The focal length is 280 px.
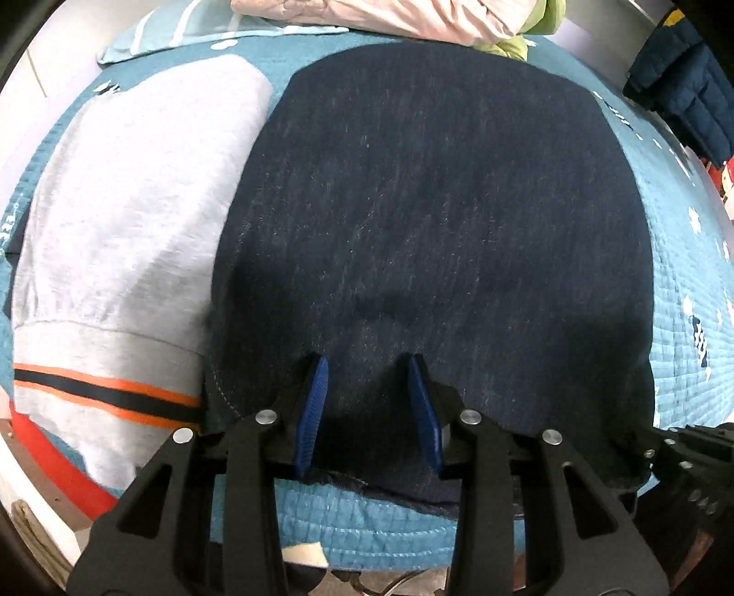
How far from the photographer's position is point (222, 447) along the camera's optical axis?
6.5cm

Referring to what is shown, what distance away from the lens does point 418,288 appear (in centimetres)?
12.6

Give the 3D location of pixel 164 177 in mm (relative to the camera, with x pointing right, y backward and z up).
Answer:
(-118, -123, 69)

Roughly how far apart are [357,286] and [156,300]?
9.8 cm

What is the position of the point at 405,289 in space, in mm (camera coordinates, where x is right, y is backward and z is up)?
(18, -126, 3)

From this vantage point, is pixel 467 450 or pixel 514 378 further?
pixel 514 378

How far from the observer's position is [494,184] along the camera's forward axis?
0.420 ft

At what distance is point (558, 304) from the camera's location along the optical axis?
0.392 ft

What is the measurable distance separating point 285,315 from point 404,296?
0.06 m

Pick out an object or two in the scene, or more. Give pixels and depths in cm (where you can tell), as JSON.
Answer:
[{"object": "dark padded jacket", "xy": [678, 82]}, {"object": "folded grey garment", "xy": [128, 220], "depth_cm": 11.4}]

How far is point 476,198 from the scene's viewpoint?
0.421 feet

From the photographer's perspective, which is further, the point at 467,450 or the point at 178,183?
the point at 178,183

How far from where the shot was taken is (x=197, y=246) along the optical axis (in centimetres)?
12.9

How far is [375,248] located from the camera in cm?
12.9

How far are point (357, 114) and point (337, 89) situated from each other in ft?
0.09

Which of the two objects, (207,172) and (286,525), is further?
(207,172)

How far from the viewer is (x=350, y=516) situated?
0.12 metres
